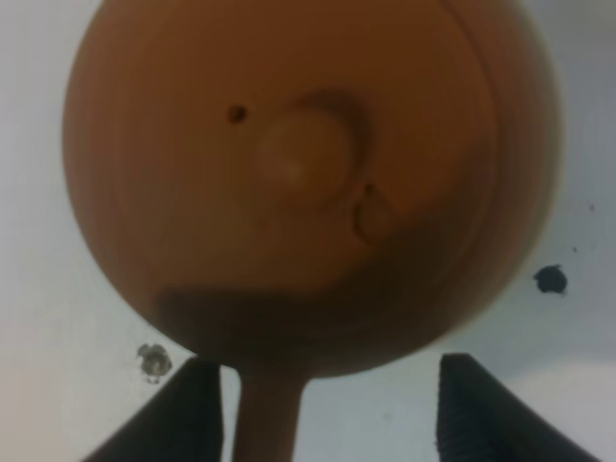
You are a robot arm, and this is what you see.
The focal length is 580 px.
Q1. Tell me if the spot at pixel <2, 439> is beyond 0.092 m from the camera.
A1. yes

Q2. How far is the spot at pixel <32, 185> from where the picture was taken? (in m) Digits only.
A2. 0.159

Q3. What depth would a depth sensor at the camera report for the spot at pixel <355, 421>? (in m) Digits only.
A3. 0.166

Q4. What distance separates the spot at pixel <30, 326> from the camera? (in m) Digits only.
A4. 0.166

